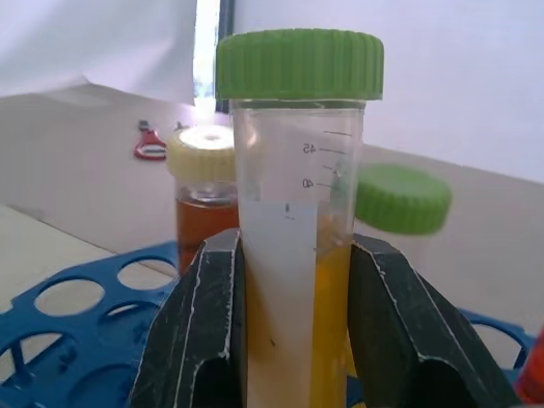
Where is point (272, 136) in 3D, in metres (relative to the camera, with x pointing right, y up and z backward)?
(0.000, 0.012, -0.075)

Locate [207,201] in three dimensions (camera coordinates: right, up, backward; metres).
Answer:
(-0.026, 0.001, -0.161)

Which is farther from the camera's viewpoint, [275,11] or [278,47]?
[275,11]

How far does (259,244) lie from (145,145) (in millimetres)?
454

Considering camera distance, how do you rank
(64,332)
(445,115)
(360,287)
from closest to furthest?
(360,287) < (64,332) < (445,115)

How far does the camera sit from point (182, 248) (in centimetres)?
17.2

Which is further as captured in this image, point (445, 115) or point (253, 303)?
point (445, 115)

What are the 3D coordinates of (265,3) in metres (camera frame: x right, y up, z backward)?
(-0.014, 0.430, -0.867)

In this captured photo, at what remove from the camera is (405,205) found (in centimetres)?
12.5

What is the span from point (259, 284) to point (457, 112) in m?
0.801

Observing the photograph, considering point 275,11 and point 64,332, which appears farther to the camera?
point 275,11

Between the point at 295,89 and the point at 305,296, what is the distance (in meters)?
0.039

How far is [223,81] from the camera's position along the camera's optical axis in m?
0.077

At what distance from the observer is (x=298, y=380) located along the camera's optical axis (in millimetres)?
86

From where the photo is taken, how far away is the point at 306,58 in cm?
6.9

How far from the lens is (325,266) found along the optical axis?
0.080 m

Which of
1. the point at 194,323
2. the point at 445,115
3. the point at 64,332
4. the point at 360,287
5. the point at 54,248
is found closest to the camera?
the point at 194,323

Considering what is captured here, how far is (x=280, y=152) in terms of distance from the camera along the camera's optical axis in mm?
75

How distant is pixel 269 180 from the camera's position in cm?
7.7

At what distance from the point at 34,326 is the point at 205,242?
10.0 cm

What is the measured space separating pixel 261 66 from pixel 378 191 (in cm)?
7.0

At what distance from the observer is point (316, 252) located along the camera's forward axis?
7.8 centimetres
